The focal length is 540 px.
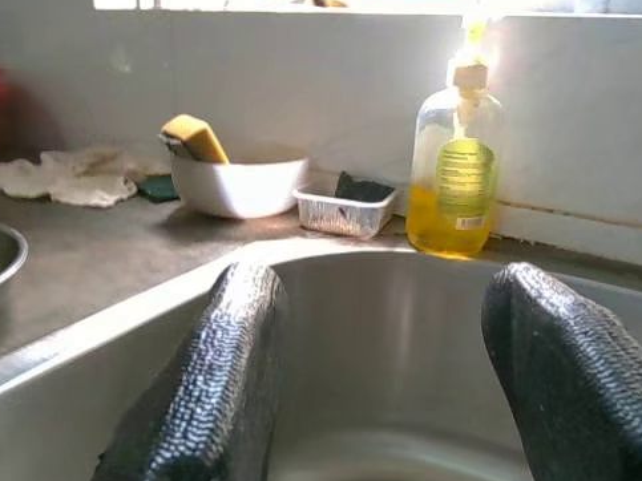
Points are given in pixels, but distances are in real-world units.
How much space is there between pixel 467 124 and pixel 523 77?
0.250 feet

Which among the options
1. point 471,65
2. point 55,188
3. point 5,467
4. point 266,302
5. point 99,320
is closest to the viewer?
point 266,302

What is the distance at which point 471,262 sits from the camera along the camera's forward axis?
42.4cm

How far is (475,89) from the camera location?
39.7 centimetres

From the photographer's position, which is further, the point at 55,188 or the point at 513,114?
the point at 55,188

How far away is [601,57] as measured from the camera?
1.301 ft

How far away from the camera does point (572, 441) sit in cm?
6.8

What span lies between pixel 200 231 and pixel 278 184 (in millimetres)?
77

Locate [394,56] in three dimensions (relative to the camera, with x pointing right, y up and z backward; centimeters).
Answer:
(6.4, 16.2, -47.0)

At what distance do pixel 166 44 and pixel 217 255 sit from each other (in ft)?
1.043

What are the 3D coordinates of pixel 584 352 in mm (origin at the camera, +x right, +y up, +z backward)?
(34, -14, -68)

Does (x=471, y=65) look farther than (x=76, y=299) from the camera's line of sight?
Yes

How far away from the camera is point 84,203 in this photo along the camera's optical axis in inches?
20.18

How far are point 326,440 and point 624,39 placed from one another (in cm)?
38.8

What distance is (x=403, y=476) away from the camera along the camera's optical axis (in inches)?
17.81

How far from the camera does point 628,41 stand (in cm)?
38.6

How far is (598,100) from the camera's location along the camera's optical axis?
0.404 meters

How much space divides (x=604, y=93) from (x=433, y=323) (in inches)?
8.71

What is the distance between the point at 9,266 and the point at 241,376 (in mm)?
286

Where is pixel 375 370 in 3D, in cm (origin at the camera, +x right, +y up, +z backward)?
(4.6, -10.8, -45.0)

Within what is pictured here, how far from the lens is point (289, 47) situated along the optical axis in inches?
20.55

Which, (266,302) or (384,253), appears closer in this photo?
(266,302)

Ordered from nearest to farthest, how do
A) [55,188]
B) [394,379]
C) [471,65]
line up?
[471,65] < [394,379] < [55,188]
